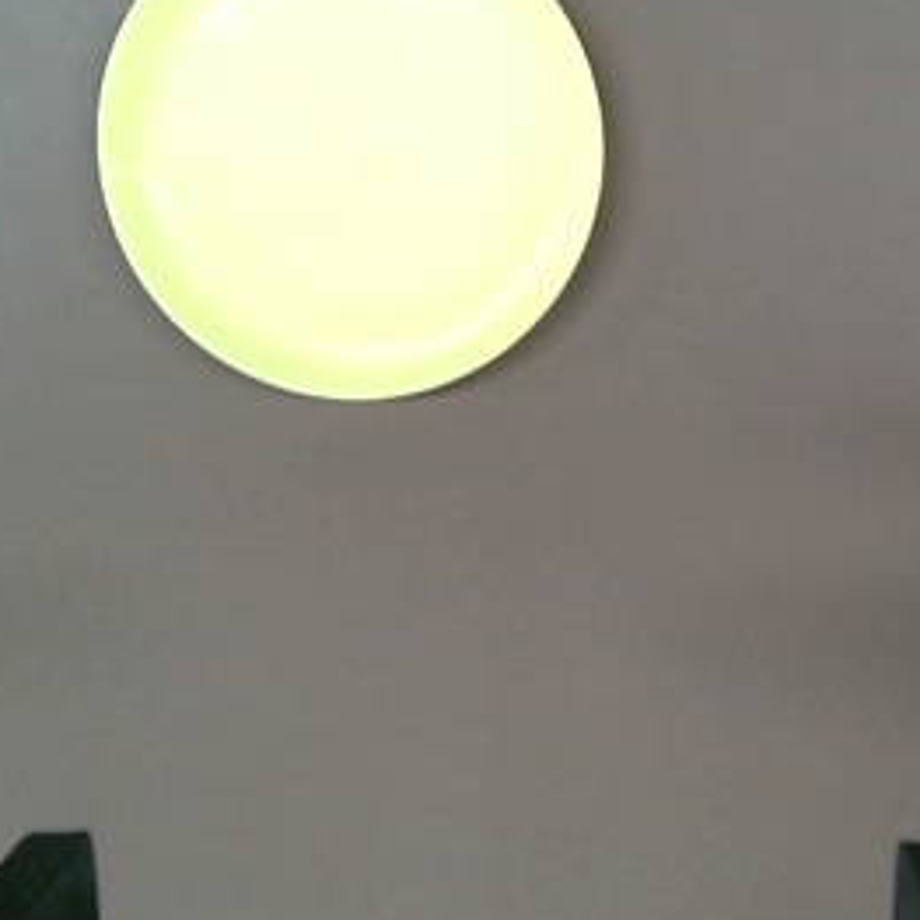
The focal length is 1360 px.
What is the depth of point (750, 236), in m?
0.517
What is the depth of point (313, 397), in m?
0.528
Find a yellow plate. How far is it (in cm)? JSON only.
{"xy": [355, 152], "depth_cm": 50.7}
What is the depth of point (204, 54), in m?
0.499
